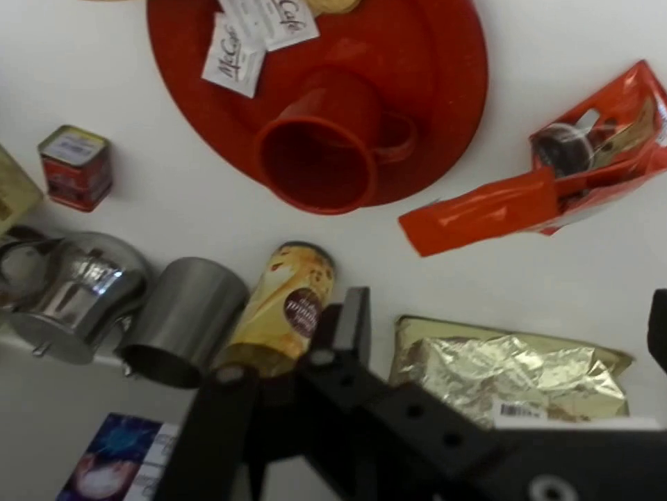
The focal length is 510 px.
<question>Determine the physical width of the red mug.</question>
<answer>112 millimetres</answer>
<question>Distance from the red plate at x=408, y=42 to the red mug at x=325, y=147?</question>
<answer>117 millimetres</answer>
